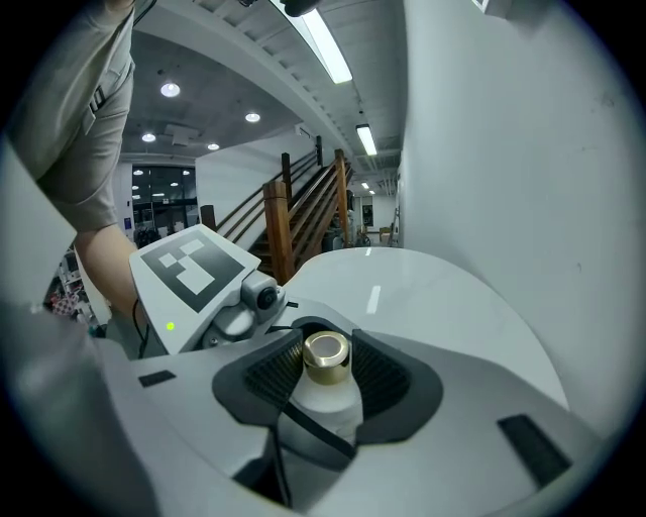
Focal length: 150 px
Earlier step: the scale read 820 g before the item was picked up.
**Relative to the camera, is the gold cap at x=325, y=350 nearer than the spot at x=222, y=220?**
yes

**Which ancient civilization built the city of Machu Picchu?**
The Inca

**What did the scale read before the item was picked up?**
The scale read 820 g.

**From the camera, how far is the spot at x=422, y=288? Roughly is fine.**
0.4 meters

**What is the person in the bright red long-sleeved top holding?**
The sleeve is not red but a pale grey-beige, and the hand is by a white device with a black-and-white marker.

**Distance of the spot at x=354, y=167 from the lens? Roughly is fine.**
3.5 meters

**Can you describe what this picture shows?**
A fisheye view from a gripper shows its dark jaws around a white container with a shiny metallic lid, with a white table, a person's arm holding a device with a marker on it, and a wooden staircase behind.

